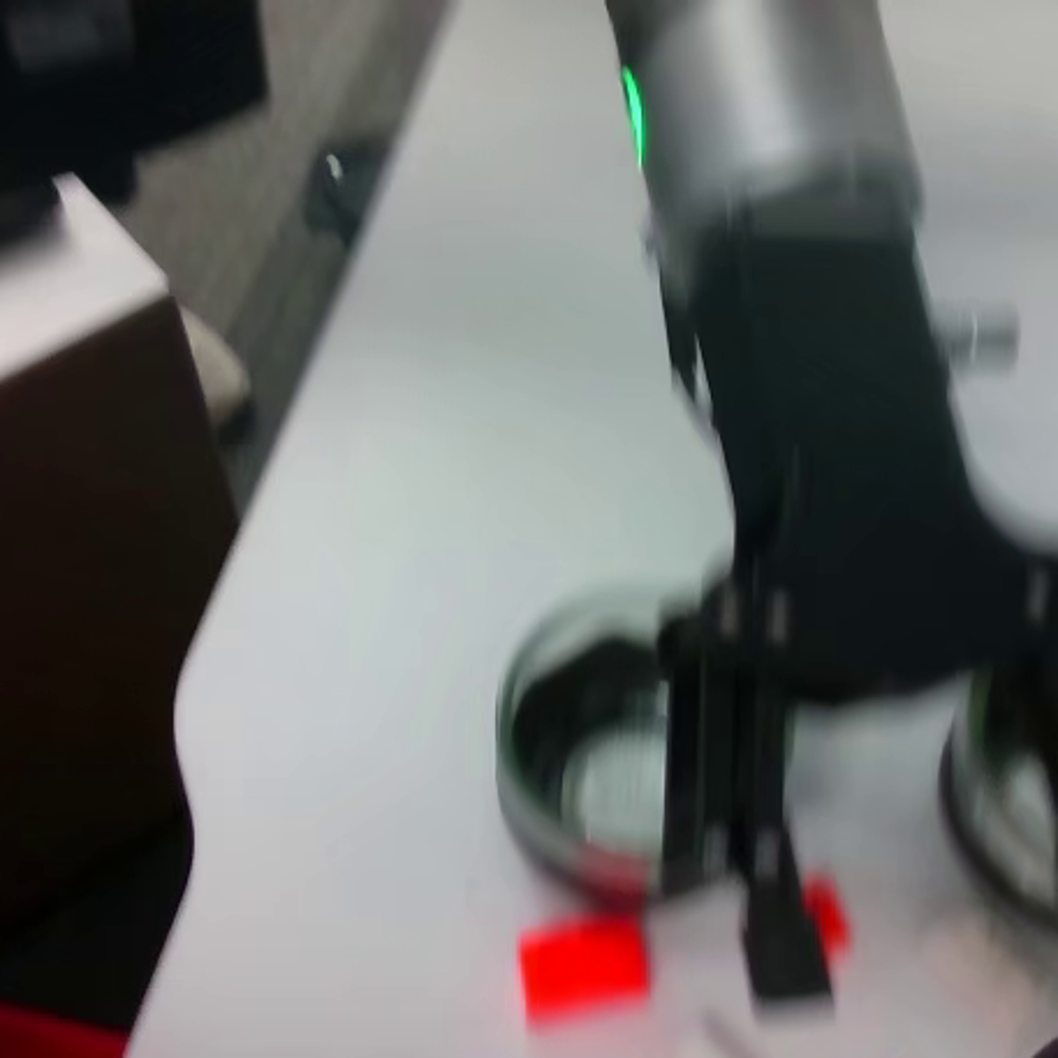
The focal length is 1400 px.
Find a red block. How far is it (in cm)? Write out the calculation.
Pixel: (591, 961)
Edges: (524, 979), (643, 951)
Span in the image = sqrt((643 - 524)**2 + (979 - 951)**2) = 122 px
Physical span ~ 3.1 cm
Depth = focal length * physical span / span in the image = 1400 * 3.1 / 122 = 35.6 cm
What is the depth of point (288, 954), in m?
0.36
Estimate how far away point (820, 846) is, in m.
0.38
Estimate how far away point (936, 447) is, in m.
0.25
